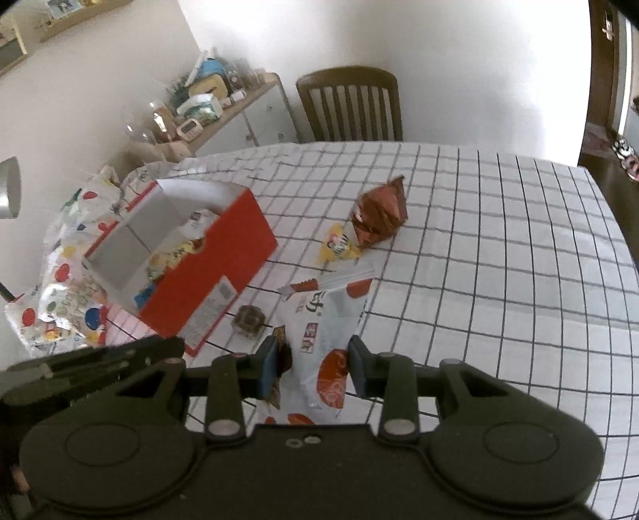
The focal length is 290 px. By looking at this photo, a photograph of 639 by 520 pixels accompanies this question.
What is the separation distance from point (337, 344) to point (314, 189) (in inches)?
16.19

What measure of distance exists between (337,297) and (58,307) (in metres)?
0.563

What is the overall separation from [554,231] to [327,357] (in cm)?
38.7

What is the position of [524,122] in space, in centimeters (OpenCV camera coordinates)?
(79.9, -56.8, 80.6)

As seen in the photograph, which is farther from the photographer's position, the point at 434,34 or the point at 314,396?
the point at 434,34

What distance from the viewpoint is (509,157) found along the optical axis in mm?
416

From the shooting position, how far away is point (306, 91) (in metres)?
1.044

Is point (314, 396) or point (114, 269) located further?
point (114, 269)

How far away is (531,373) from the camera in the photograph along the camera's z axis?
0.726 ft

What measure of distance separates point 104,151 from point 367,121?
98.9 centimetres

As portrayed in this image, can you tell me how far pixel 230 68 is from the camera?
1.009 meters

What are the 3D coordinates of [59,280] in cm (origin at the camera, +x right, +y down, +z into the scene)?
(-51.1, 1.7, 43.5)

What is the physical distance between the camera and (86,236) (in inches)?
20.51

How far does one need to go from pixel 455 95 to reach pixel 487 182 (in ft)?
2.419

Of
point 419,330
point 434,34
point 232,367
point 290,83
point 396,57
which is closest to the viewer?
point 232,367

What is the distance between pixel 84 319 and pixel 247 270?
1.127 feet

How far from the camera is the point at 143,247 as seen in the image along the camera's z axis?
1.649 ft

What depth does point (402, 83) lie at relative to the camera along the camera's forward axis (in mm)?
917

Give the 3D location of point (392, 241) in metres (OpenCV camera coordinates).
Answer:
(0.102, -0.040, 0.375)

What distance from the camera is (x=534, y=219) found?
327mm

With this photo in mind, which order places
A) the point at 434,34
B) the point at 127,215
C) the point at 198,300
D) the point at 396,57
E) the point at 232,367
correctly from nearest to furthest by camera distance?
the point at 232,367 < the point at 198,300 < the point at 127,215 < the point at 434,34 < the point at 396,57

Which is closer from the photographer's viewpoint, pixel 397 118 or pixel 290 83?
pixel 397 118

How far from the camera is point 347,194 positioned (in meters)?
0.458
